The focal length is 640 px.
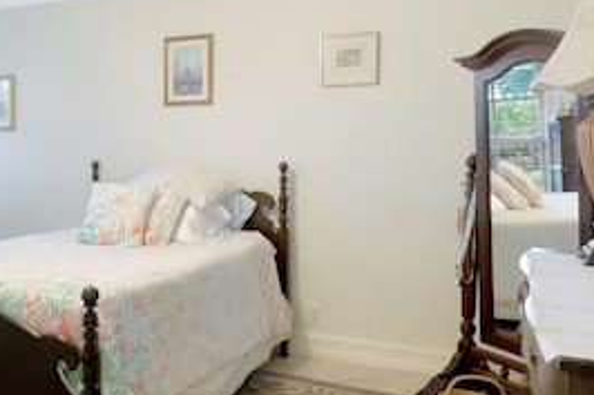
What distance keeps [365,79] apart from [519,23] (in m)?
0.80

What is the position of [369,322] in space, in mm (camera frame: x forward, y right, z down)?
(3796, 361, 678)

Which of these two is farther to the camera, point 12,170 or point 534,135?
point 12,170

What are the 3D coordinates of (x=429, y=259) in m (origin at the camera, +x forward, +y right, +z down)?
(3.66, 0.66, 0.31)

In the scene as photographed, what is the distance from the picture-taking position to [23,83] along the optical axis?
4327 mm

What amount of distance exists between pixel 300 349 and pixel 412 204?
1076mm

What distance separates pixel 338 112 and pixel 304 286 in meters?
1.03

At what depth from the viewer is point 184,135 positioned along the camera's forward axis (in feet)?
13.2

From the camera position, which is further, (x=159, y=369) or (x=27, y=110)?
(x=27, y=110)

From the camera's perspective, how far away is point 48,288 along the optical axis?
7.28ft

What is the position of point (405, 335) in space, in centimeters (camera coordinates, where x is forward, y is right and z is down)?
(374, 54, 73)

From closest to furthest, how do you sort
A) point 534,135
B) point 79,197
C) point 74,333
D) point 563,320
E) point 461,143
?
point 563,320 → point 74,333 → point 534,135 → point 461,143 → point 79,197

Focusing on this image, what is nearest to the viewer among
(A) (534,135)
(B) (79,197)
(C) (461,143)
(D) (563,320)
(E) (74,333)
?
(D) (563,320)

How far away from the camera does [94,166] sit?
160 inches

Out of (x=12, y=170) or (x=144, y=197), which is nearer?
(x=144, y=197)

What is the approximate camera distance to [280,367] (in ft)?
12.2

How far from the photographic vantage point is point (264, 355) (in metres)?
3.53

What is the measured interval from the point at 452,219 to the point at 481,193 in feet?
1.64

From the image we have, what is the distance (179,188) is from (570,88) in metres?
2.01

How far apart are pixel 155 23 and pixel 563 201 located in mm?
2526

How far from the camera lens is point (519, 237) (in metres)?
3.12

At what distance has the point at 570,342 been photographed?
126 cm

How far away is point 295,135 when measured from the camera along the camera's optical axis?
380cm
